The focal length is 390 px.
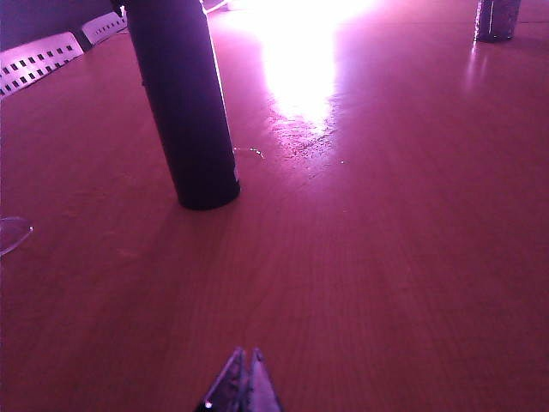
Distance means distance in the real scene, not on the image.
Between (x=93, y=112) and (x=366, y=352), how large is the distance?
65.1cm

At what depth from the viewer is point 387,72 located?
2.214ft

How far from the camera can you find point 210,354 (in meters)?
0.244

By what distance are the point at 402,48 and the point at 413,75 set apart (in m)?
0.178

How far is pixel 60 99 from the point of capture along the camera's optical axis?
2.606 ft

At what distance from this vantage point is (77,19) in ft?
4.286

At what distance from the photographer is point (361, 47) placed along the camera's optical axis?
2.746 feet

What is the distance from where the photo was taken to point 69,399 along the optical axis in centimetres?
22.9

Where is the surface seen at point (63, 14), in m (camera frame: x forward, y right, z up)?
(1.247, -0.691, 0.608)

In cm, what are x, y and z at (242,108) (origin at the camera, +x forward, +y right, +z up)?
(61.6, -5.9, 15.2)

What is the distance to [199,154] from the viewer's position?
0.354 metres

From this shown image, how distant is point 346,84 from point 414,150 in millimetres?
260

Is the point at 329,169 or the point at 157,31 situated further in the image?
the point at 329,169

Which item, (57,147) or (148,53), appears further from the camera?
(57,147)

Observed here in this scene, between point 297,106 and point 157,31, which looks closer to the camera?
point 157,31

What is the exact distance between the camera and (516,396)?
20.1 centimetres

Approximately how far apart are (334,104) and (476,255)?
0.355 meters

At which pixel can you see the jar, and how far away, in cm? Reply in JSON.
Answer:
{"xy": [497, 18], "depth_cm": 74.1}
